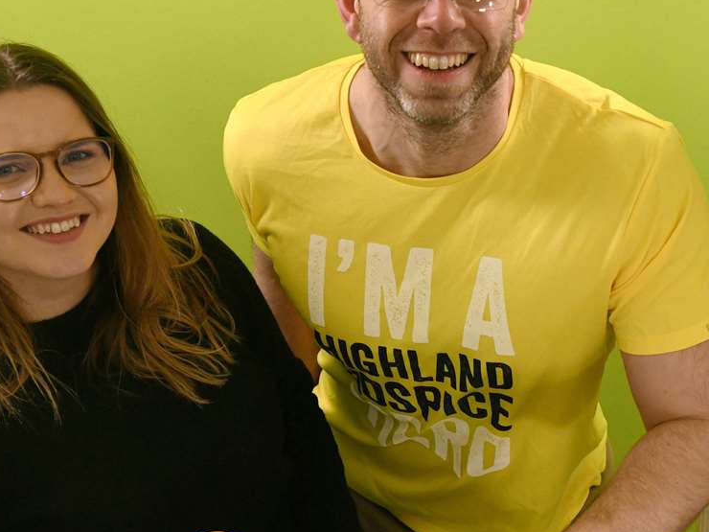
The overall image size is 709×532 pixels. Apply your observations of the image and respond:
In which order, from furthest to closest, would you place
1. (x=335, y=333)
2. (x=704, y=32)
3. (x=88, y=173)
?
1. (x=704, y=32)
2. (x=335, y=333)
3. (x=88, y=173)

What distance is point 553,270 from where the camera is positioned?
64.9 inches

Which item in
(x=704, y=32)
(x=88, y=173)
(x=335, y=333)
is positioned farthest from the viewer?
(x=704, y=32)

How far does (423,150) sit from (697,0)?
33.7 inches

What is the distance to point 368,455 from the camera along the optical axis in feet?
6.62

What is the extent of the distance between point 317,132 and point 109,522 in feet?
2.10

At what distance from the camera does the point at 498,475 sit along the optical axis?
6.13 ft

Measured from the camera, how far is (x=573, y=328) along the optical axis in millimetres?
1682

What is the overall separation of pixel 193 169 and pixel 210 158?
0.13 ft

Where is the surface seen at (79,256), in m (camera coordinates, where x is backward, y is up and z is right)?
(-1.52, 0.01, -0.33)

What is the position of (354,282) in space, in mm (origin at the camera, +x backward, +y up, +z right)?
(-1771, -24, 2)

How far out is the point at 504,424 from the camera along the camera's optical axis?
1.80m

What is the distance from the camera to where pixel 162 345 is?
159cm

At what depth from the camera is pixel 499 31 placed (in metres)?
1.60

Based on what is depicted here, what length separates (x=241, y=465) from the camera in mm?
1629

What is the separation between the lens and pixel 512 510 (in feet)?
6.26

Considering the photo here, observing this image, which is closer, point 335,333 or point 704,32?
point 335,333

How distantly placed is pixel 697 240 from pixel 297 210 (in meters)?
0.59

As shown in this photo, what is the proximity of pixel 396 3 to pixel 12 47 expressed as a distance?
18.8 inches

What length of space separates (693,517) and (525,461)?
1.03ft

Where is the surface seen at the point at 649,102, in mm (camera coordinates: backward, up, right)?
(-2340, 322, 576)

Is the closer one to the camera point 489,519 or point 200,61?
point 489,519

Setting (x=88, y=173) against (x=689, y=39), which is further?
(x=689, y=39)
